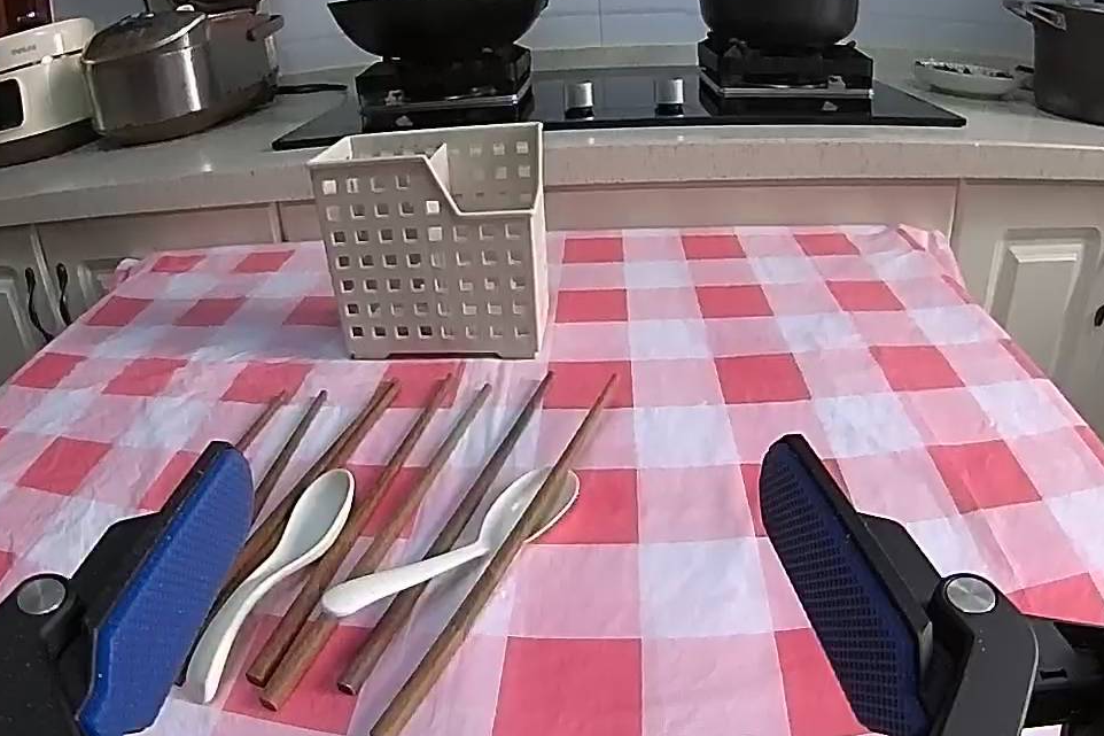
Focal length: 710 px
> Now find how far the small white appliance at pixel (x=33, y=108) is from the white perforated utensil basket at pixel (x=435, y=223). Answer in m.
Around 0.913 m.
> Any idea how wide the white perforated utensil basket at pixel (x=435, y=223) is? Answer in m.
That'd be about 0.147 m.
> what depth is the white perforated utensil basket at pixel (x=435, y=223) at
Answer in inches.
Maybe 17.8 in.
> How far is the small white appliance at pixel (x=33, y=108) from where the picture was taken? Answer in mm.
Approximately 953 mm.
